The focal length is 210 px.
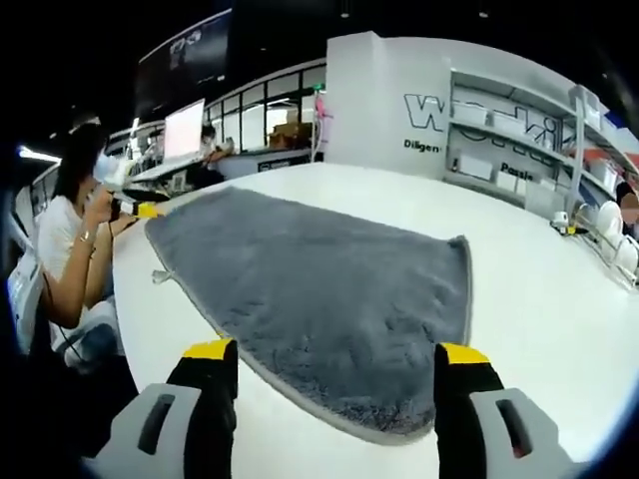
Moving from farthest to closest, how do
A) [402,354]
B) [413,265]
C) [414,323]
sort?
1. [413,265]
2. [414,323]
3. [402,354]

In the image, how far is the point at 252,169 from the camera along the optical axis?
2259 mm

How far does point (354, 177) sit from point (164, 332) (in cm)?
82.3

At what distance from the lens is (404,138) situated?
231.9 cm

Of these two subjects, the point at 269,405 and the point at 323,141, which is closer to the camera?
the point at 269,405

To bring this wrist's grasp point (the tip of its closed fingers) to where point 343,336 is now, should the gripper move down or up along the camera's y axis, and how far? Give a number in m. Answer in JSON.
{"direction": "down", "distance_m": 0.023}

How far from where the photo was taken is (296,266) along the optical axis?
26.8 cm

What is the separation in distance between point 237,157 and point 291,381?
2773 mm

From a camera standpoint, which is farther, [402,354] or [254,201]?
[254,201]

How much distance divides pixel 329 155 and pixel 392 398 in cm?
303.0

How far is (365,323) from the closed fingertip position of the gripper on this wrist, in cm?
6.8

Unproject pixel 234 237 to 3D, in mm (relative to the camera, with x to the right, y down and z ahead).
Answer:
(-165, -21, 339)

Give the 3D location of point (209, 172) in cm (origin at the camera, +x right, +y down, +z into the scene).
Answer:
(-174.4, -111.7, 255.4)

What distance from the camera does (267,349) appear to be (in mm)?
161

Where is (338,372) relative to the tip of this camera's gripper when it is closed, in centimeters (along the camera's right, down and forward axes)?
(-0.4, 4.1, 1.7)

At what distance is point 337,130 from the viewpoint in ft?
8.46

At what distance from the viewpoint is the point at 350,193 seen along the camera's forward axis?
603 millimetres

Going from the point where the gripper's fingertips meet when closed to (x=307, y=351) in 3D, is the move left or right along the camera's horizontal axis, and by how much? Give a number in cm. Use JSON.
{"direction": "left", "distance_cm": 3.0}

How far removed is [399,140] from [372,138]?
14.19 inches

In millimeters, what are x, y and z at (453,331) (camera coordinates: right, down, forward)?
(123, 82, 172)

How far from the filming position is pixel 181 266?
25.8cm

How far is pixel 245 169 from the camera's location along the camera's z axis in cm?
232.3

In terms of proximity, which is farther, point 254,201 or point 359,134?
point 359,134

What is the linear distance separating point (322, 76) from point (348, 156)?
1.88 m

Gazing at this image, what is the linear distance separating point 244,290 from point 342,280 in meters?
0.12

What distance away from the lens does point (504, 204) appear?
2.309 ft

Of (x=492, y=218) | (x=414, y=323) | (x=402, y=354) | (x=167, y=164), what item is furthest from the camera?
(x=167, y=164)
